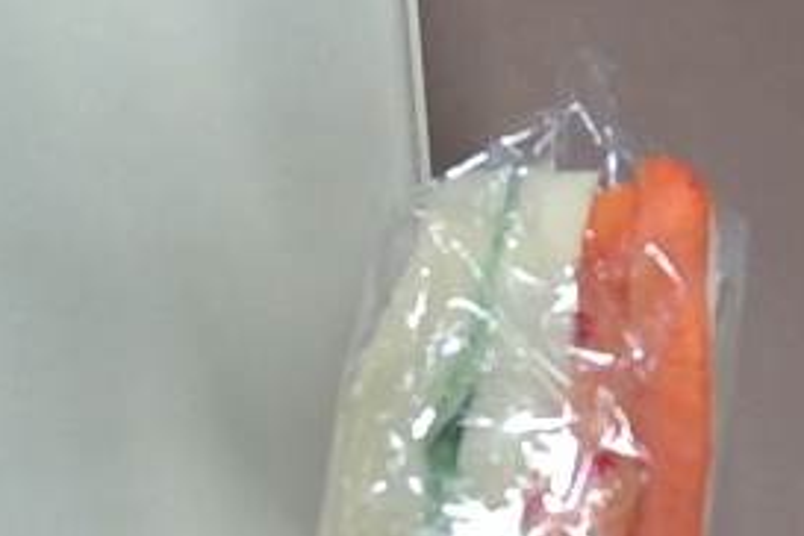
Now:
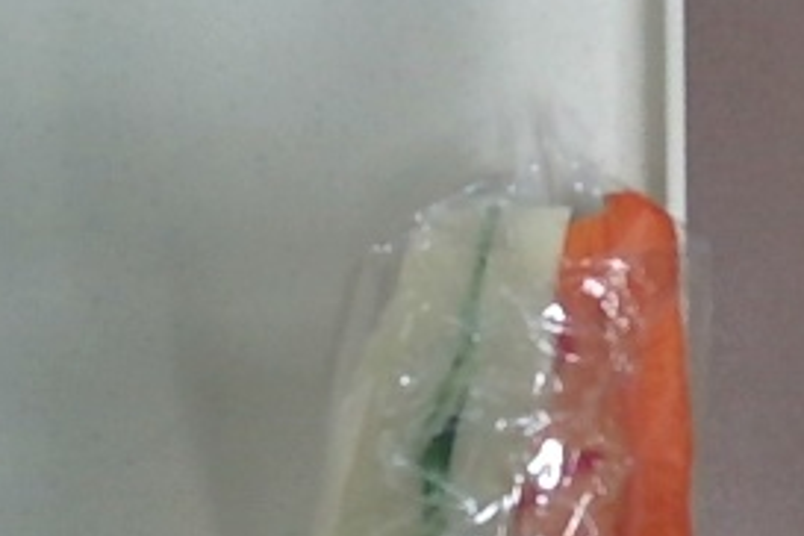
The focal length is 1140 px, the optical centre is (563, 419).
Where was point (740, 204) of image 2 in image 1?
[466, 15]
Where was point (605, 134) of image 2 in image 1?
out of view
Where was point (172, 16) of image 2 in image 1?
out of view
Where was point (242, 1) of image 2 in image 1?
out of view
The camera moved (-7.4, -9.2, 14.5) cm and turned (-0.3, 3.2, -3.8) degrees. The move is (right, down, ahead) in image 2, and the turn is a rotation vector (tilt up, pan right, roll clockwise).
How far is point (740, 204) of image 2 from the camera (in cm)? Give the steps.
Same point in image 1: (466, 15)
Lens distortion: small
Corrected for the turn = (466, 15) rotated by (0.3, -3.2, 3.8) degrees = (429, -2)
Parallax in x = 429 - 740 = -311 px
Pixels from centre = 429 - 563 = -134 px
Depth = (focal length * move right - pixels from centre * move ahead) / parallax = (1140 * (-7.4) - (-134) * 14.5) / (-311) = (-8436 - (-1943)) / (-311) = -6493 / (-311) = 20.9 cm
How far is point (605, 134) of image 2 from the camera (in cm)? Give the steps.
Same point in image 1: out of view, so can't triangulate
Depth ≈ 20.3 cm
